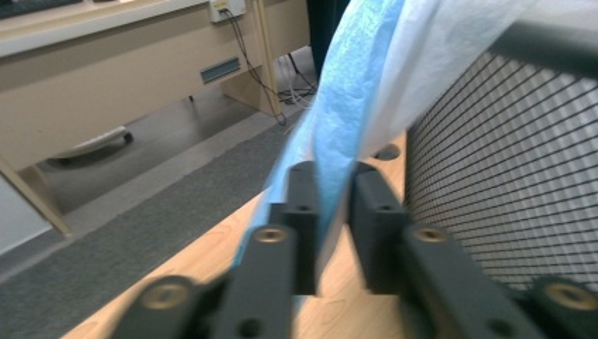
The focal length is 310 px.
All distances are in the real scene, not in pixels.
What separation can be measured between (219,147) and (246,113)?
1.154 feet

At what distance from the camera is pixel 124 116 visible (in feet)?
4.087

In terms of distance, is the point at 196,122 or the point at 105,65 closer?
the point at 105,65

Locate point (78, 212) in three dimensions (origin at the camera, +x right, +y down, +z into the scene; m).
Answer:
(-0.976, 0.189, 1.335)

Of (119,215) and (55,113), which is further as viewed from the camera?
(119,215)

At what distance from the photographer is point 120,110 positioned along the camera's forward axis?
1.225m

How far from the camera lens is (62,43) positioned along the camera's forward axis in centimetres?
100.7

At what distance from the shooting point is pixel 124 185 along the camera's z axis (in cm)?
144.5

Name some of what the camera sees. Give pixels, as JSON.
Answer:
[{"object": "mesh wall", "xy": [509, 175]}]

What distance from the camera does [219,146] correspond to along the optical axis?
162.2 cm

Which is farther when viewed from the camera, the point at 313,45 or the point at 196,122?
the point at 196,122

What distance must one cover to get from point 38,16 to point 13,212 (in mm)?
688

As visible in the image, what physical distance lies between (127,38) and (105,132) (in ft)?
1.225

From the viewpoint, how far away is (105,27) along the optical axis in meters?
1.047

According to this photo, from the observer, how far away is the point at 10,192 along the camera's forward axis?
1055 mm

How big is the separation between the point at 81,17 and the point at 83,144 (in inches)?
30.60

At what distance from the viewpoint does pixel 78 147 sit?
156.0 cm

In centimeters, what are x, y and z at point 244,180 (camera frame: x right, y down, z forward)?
(-25.2, 4.7, 138.7)
